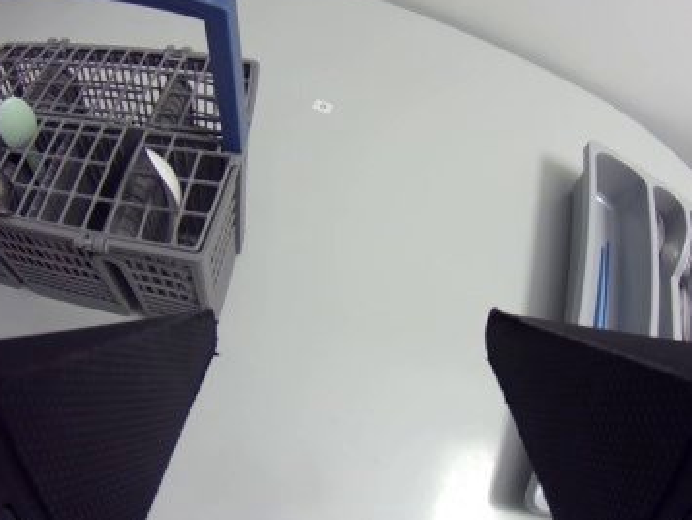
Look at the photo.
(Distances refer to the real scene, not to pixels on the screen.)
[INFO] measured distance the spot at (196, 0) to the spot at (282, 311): 0.22 m.
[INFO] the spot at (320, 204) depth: 0.37 m.
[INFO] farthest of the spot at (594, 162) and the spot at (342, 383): The spot at (594, 162).
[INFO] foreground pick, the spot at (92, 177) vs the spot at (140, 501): The spot at (140, 501).
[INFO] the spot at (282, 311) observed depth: 0.32 m.
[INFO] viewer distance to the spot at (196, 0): 0.15 m.
